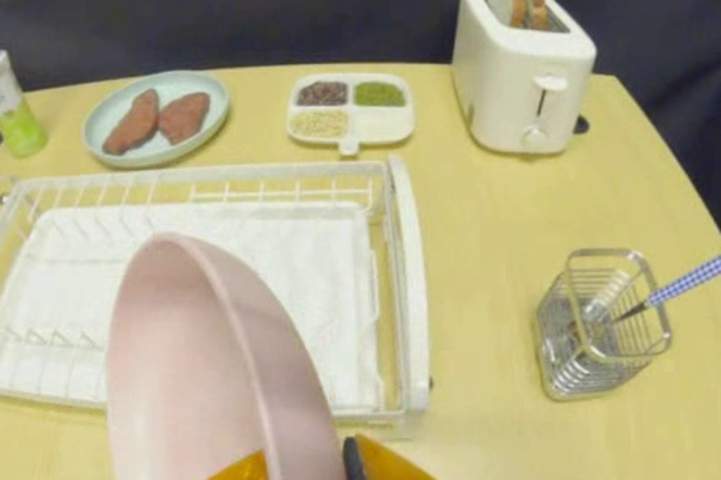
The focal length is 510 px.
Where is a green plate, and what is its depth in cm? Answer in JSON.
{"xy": [157, 119], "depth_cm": 64.1}
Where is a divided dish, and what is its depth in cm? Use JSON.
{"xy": [351, 110], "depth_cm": 63.2}
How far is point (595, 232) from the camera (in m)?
0.484
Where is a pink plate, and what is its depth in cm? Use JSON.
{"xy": [205, 380], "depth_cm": 22.0}
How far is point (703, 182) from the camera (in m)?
0.879
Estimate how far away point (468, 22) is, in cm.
55.5
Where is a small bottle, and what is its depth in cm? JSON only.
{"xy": [3, 97], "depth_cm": 52.7}
